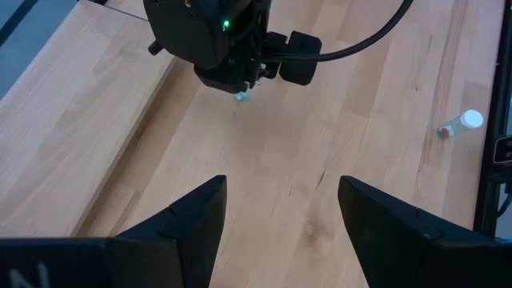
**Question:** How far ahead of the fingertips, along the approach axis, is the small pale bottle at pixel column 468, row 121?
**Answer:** 25.5 centimeters.

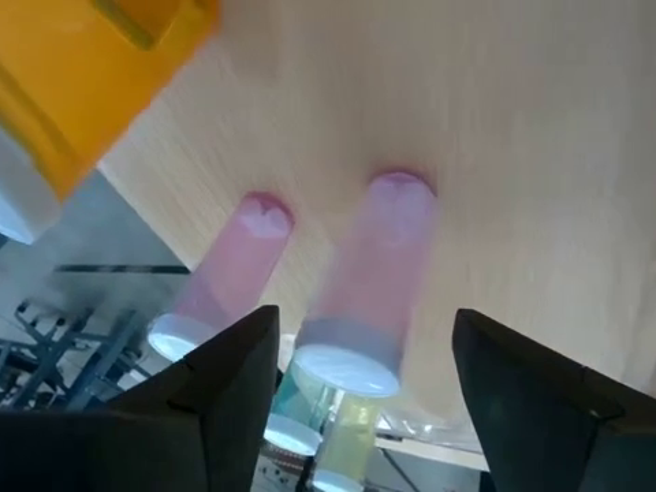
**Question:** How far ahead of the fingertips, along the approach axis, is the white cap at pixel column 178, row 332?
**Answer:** 1.7 centimeters.

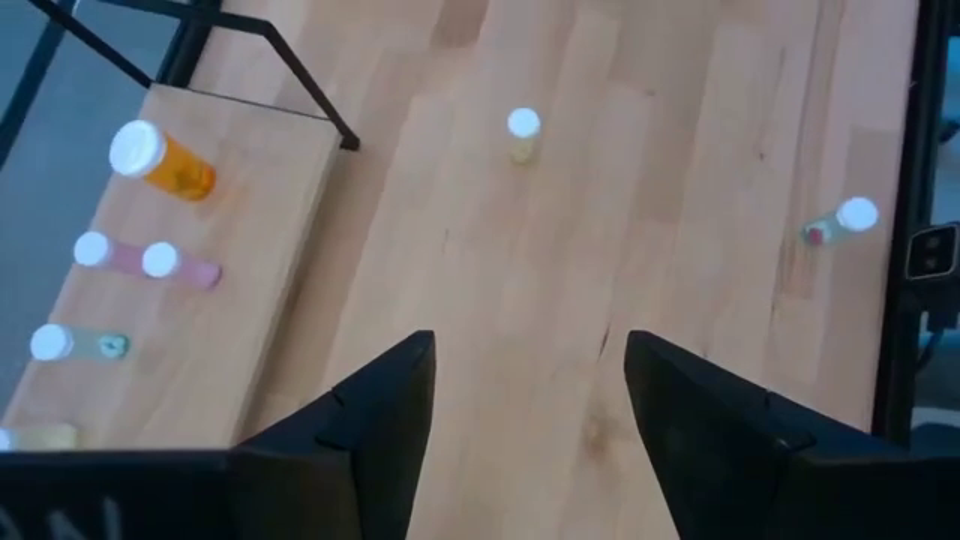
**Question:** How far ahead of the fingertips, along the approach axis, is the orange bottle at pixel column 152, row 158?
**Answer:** 27.8 centimeters.

